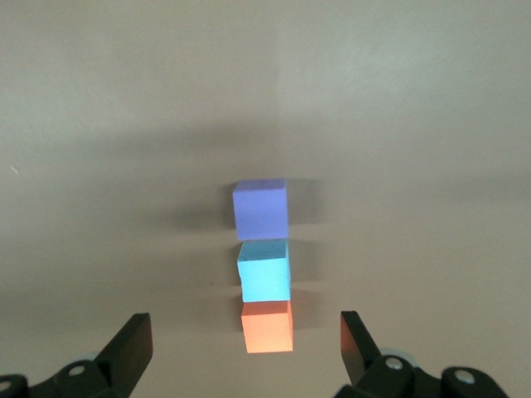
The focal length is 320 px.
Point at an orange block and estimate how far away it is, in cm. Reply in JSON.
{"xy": [266, 319], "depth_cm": 42.2}
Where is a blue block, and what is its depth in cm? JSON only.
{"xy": [262, 259], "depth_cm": 40.1}
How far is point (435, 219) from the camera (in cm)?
42.2
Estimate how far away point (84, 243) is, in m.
0.475
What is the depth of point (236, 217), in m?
0.379
